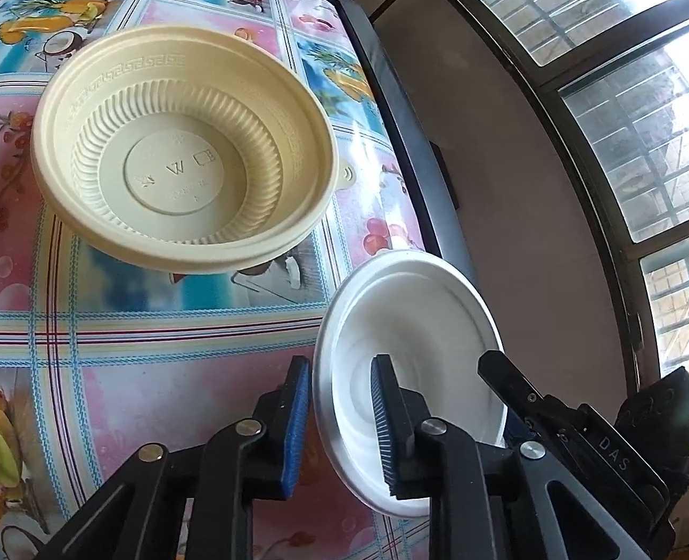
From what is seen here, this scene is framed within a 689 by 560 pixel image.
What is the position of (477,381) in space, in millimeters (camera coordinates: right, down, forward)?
(80, 61, 180)

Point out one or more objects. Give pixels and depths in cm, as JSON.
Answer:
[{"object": "small white foam bowl", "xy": [409, 356], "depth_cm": 19.4}]

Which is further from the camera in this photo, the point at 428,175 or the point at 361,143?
the point at 428,175

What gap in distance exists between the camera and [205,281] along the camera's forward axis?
14.4 cm

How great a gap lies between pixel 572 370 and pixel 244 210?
0.990m

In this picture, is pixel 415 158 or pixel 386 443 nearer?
pixel 386 443

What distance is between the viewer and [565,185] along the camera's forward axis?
0.740 metres

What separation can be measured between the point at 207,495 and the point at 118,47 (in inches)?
7.11

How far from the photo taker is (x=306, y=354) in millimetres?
162

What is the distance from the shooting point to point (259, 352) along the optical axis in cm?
14.9

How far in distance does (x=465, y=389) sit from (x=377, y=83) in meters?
0.308

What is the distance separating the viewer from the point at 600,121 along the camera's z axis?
734 mm

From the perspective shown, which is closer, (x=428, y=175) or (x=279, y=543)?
(x=279, y=543)

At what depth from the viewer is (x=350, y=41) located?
33.3 centimetres

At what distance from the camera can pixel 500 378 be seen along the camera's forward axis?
159 millimetres

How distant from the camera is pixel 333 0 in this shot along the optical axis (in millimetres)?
352

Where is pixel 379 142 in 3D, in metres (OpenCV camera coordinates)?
(0.031, -0.118, 0.264)

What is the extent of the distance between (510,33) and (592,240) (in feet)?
2.646
